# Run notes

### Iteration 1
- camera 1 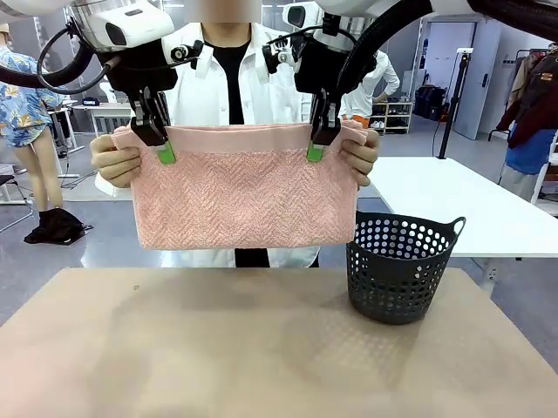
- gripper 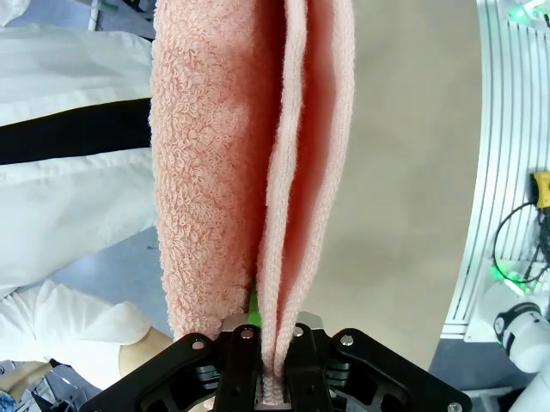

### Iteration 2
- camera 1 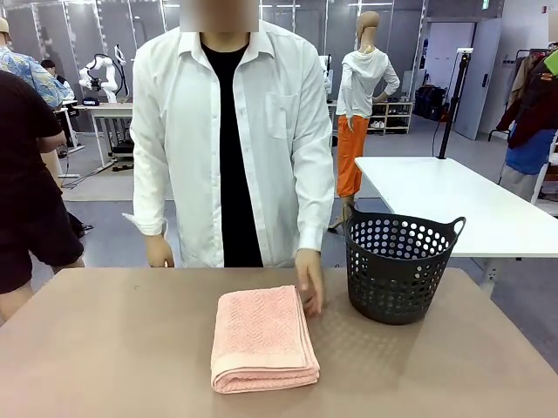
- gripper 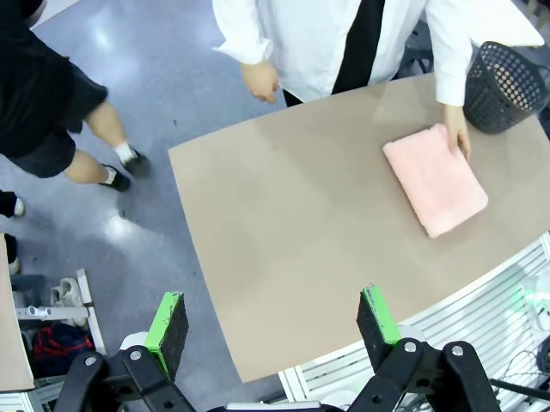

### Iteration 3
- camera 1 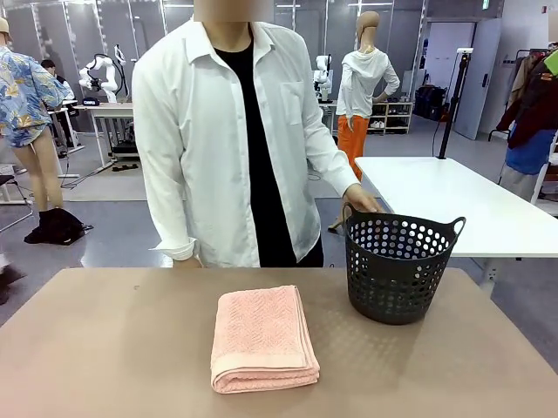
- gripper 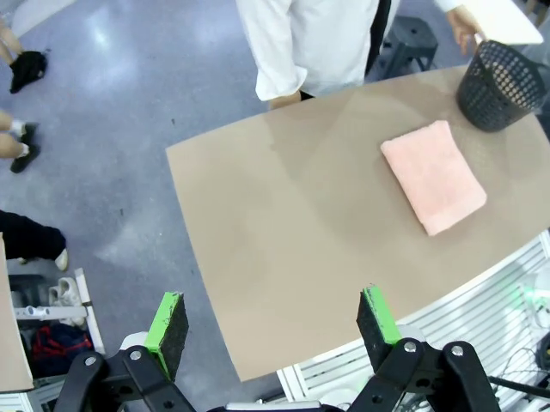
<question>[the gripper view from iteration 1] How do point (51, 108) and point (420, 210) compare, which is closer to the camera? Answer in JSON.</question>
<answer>{"estimate": "point (51, 108)"}</answer>
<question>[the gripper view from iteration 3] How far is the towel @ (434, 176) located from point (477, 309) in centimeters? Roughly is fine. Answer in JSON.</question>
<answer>{"estimate_cm": 47}</answer>
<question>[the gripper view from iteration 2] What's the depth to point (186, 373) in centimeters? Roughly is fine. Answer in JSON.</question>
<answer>{"estimate_cm": 142}</answer>
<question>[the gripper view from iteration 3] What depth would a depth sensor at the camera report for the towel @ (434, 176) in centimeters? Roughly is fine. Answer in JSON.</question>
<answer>{"estimate_cm": 68}</answer>
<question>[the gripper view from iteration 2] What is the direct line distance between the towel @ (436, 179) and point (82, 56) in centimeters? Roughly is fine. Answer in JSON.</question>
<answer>{"estimate_cm": 266}</answer>
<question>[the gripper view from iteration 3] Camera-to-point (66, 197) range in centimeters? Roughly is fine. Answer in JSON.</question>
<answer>{"estimate_cm": 167}</answer>
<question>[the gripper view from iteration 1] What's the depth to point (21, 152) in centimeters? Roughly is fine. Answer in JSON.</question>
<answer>{"estimate_cm": 31}</answer>
